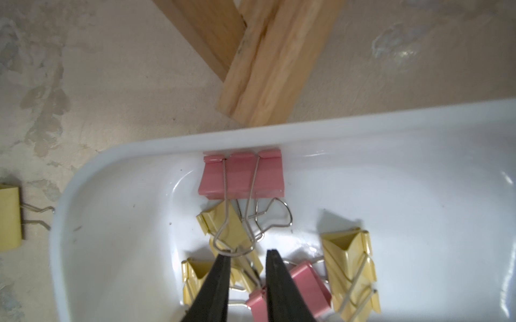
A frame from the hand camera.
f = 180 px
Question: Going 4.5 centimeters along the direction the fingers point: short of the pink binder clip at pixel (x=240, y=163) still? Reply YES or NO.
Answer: NO.

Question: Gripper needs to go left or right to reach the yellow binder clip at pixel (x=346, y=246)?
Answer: Right.

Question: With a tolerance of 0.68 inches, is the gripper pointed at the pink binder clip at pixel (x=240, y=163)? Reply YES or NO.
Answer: NO.

